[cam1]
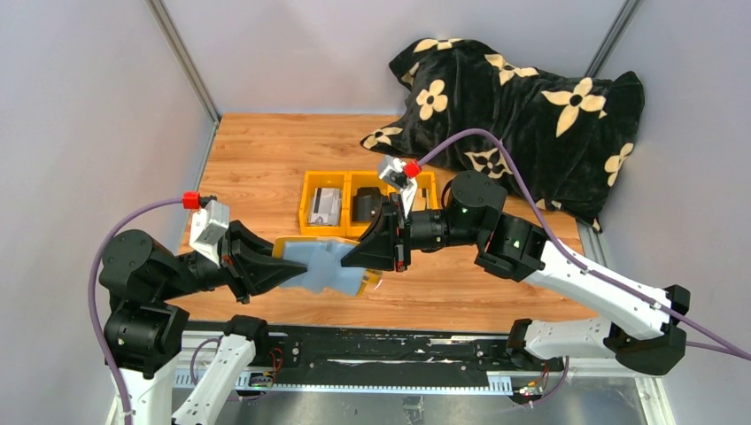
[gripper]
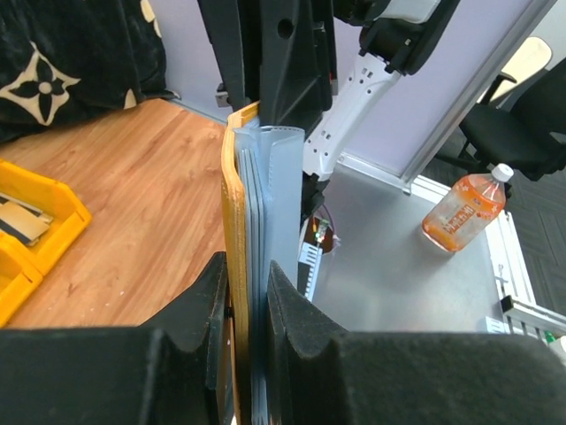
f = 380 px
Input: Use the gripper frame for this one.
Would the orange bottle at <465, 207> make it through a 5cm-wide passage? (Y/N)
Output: N.
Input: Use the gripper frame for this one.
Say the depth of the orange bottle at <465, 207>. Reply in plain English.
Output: From the lens, the orange bottle at <465, 207> is about 72.8cm away.
